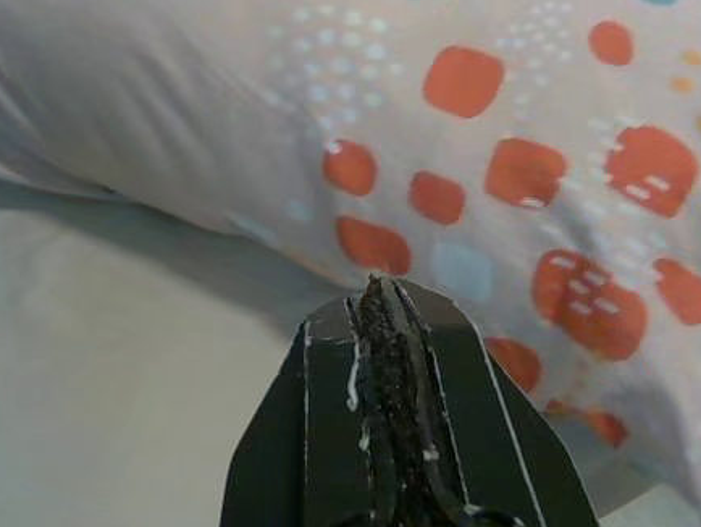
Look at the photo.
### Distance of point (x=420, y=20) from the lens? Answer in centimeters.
approx. 27.2 cm

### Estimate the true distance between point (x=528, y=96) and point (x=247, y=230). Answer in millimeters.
approx. 146 mm

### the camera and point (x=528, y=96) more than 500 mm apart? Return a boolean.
false

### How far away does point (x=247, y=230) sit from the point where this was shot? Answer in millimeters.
approx. 325 mm

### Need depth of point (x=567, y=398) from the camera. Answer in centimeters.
approx. 27.8 cm

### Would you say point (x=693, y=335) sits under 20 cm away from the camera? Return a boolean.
false

